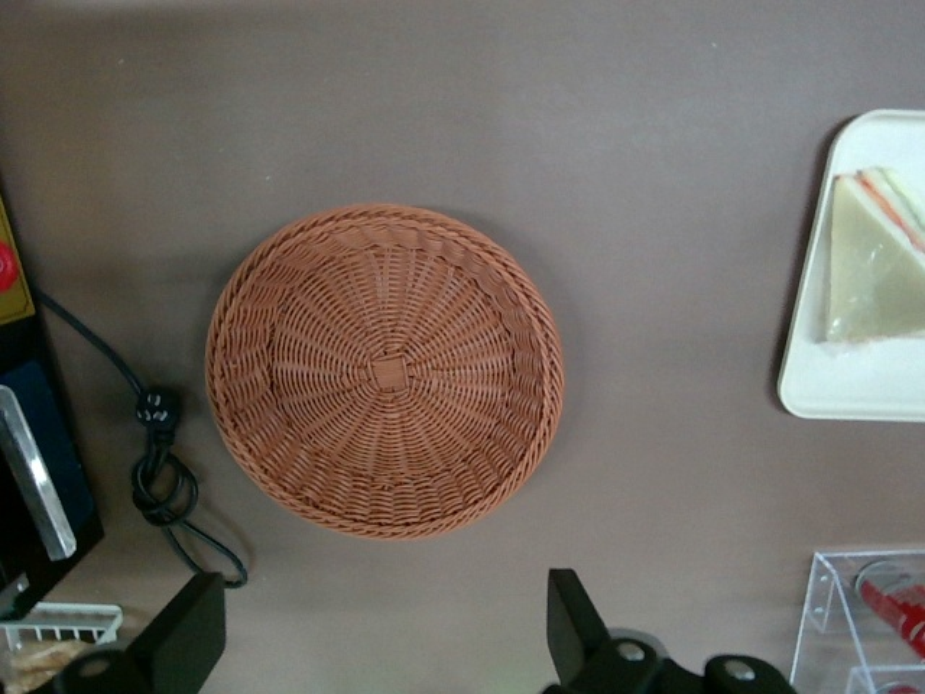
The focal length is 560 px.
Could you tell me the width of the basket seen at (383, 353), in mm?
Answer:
292 millimeters.
